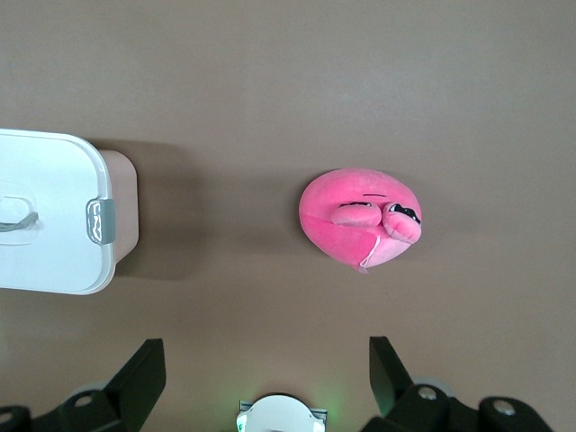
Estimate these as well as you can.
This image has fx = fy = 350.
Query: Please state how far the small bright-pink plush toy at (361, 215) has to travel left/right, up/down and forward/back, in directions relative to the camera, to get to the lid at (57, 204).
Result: Left 16.5 in, up 0.6 in and forward 2.6 in.
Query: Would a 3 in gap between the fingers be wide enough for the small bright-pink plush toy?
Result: No.
